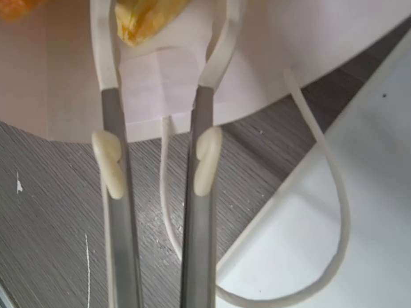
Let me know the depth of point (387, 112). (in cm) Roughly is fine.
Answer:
17 cm
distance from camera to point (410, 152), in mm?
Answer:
167 mm
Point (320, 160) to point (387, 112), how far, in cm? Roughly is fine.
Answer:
4 cm
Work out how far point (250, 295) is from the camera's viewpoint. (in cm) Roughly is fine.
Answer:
19 cm
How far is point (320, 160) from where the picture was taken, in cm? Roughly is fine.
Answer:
18 cm
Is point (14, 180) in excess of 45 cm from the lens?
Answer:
Nope
